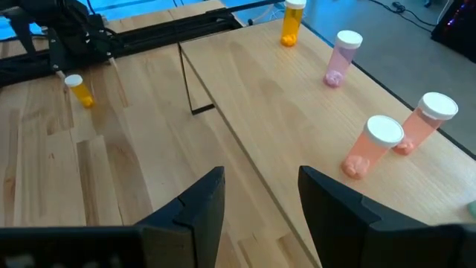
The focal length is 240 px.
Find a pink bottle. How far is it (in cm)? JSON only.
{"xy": [341, 56], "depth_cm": 26.6}
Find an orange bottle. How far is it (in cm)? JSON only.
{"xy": [291, 22], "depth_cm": 32.3}
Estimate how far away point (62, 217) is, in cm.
33.5
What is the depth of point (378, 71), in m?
1.882
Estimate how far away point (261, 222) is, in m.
0.344
